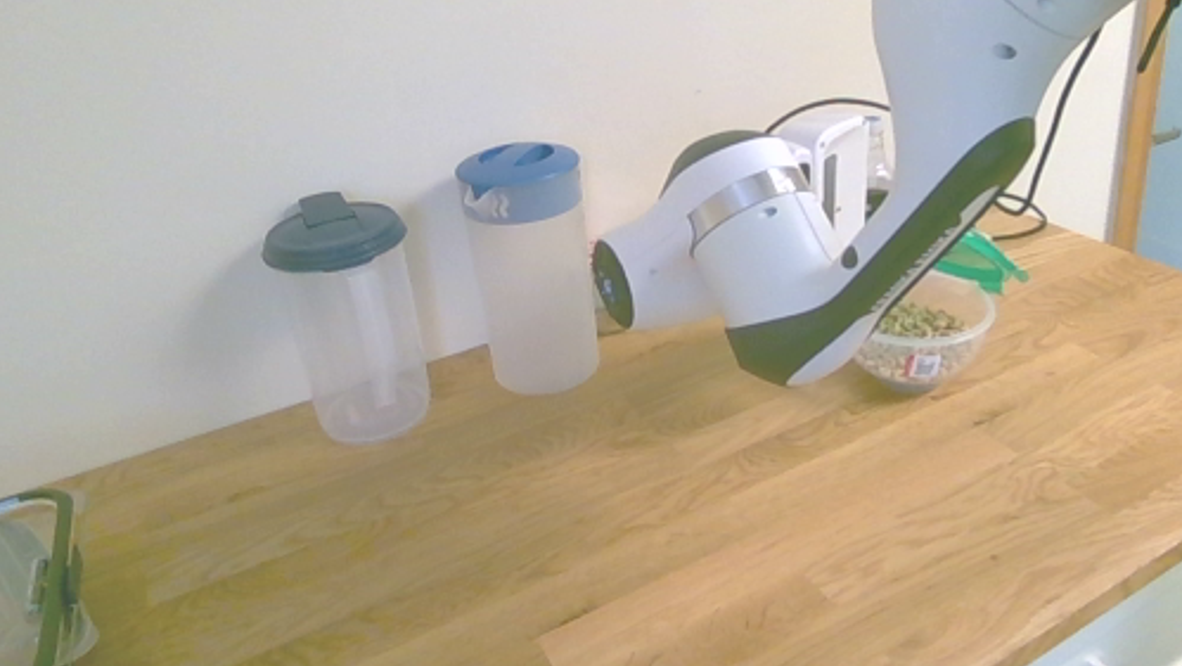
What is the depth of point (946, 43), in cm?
46.5
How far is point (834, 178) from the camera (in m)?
0.78
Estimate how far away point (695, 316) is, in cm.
70.6
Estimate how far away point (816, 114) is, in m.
0.79
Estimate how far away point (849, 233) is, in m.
0.81
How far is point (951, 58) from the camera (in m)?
0.47
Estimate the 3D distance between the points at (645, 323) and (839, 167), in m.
0.22
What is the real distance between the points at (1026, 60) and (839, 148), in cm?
31.5
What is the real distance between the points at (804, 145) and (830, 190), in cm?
5.4
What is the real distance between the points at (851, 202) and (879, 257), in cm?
26.6
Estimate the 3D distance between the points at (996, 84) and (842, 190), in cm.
32.4
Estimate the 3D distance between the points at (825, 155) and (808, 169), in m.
0.04
